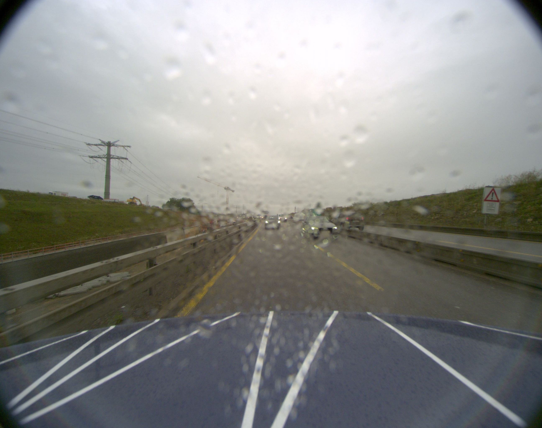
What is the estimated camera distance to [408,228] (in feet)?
58.0

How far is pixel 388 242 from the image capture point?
827 cm

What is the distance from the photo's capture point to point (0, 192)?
144ft

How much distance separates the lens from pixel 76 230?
45.0 meters

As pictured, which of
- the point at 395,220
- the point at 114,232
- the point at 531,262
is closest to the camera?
the point at 531,262

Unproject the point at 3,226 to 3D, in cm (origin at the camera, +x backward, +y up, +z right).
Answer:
(-3458, -194, -4873)

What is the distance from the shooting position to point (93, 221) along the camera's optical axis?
52087mm

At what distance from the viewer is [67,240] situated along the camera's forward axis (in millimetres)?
40447

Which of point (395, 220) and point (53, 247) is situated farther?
point (53, 247)

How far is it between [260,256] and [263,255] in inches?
10.1

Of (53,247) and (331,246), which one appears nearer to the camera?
(331,246)

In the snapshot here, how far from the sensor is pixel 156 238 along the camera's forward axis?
215 feet

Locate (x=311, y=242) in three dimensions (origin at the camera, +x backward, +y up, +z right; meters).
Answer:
(-10.89, -1.53, 2.25)

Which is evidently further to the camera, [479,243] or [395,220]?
[395,220]

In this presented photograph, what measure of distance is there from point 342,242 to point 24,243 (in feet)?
177

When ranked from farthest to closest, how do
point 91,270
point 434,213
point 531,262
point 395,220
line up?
point 91,270 > point 395,220 > point 434,213 > point 531,262

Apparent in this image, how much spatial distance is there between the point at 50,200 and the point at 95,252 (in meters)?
26.0

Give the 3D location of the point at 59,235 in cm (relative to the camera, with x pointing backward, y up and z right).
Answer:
(-4053, -405, -4537)

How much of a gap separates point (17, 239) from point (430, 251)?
57.8 m

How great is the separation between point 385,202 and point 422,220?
17.3m

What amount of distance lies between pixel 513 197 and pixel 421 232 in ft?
40.7

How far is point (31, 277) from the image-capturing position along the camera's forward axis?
31143 millimetres

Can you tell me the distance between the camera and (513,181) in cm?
2003
